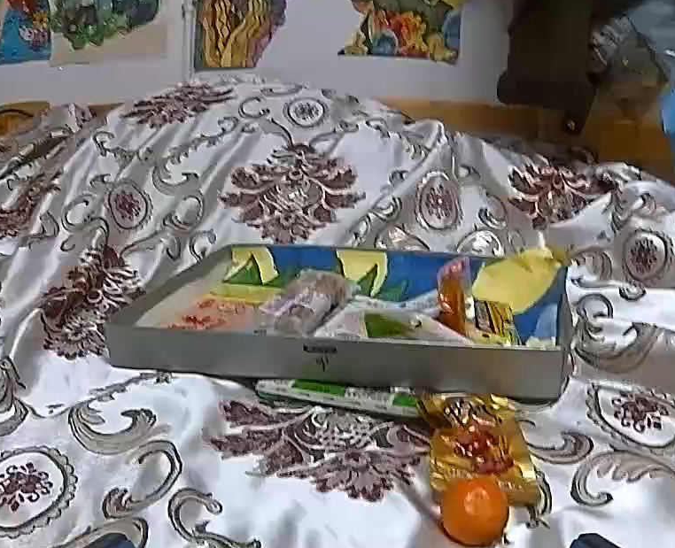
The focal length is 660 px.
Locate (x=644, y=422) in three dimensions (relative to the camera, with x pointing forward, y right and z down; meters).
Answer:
(0.383, 0.196, 0.090)

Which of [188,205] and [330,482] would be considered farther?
[188,205]

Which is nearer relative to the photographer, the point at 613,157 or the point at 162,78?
the point at 613,157

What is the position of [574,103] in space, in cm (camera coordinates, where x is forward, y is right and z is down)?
(96.1, 36.1, -27.5)

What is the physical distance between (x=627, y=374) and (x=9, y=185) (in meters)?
0.847

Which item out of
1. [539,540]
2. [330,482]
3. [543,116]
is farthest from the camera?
[543,116]

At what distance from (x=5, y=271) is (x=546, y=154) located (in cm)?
81.4

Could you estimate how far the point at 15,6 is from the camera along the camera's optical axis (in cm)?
125.1

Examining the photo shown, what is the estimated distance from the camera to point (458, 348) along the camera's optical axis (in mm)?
433

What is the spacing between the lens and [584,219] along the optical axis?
0.769 meters

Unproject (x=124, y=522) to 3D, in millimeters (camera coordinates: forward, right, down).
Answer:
(309, -110, 124)

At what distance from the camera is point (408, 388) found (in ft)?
1.475

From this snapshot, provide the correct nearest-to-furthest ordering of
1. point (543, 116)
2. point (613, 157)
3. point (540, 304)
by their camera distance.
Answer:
point (540, 304) → point (613, 157) → point (543, 116)

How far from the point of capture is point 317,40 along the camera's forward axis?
4.206 ft

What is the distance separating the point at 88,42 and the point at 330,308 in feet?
3.407

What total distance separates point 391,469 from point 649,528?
0.486 feet

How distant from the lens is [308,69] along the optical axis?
1.298 m

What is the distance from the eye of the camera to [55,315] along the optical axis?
554mm

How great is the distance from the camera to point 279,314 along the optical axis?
1.604 ft

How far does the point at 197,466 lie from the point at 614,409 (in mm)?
269

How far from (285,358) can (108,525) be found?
0.628 ft

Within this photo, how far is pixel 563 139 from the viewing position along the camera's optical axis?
1.028 m
